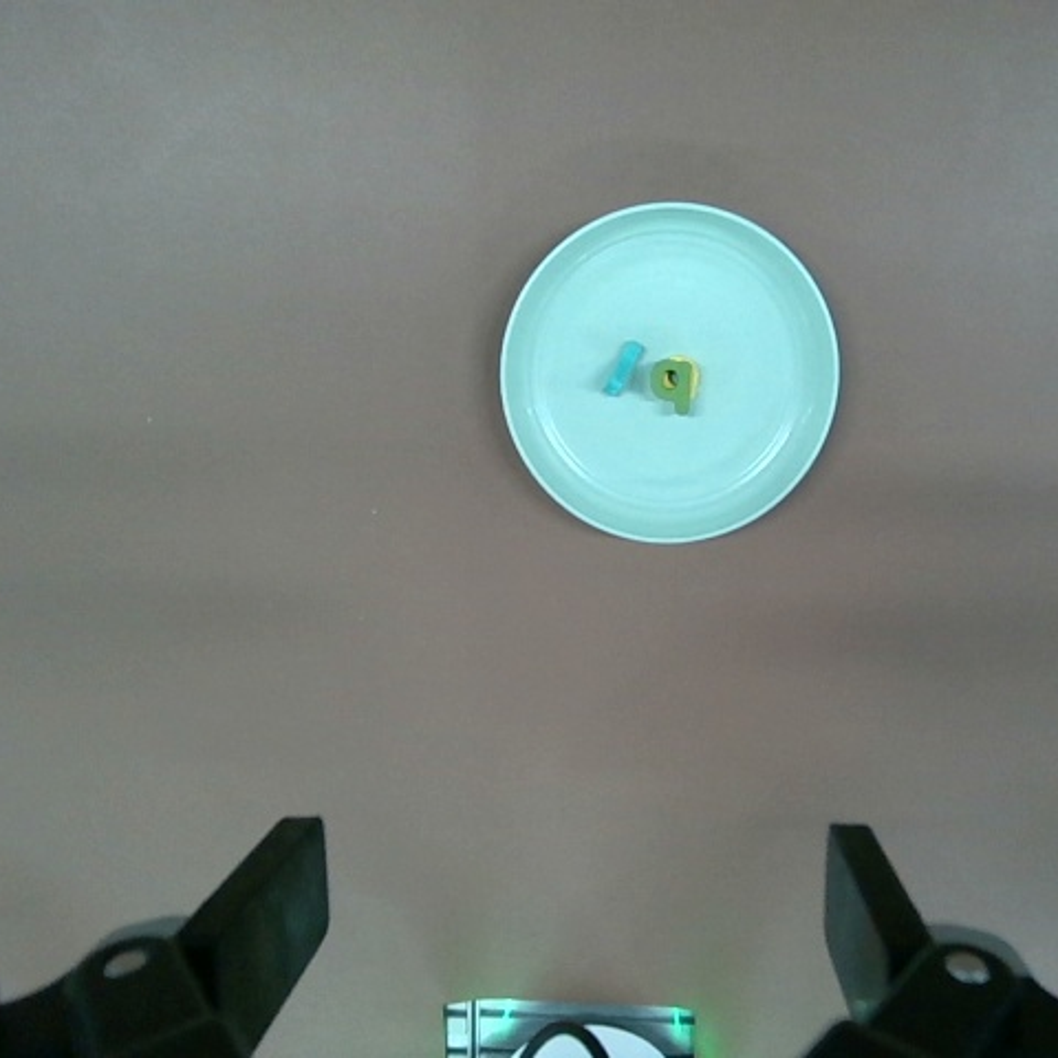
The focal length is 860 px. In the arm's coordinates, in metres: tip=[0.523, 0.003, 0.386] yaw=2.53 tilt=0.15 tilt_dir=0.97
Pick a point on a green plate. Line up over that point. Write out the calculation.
Green plate: at (589, 455)
Where the gripper would land: (615, 465)
Error right in the image ≈ -0.016 m
Error up in the image ≈ 0.007 m
Image right, in the arm's axes = (cos(yaw), sin(yaw)) = (cos(2.53), sin(2.53)) = (-0.819, 0.574)
Image up, in the arm's axes = (-sin(yaw), cos(yaw)) = (-0.574, -0.819)
Move = error right × image right + error up × image up = -0.016 × (-0.819, 0.574) + 0.007 × (-0.574, -0.819) = (0.009, -0.015) m
Goal = tip + move = (0.523, 0.003) + (0.009, -0.015) = (0.532, -0.012) m
Distance to move = √(0.009² + (-0.015)²) = 0.017 m
Lined up to begin with (within 0.02 m)? 0.017 < 0.02, so yes
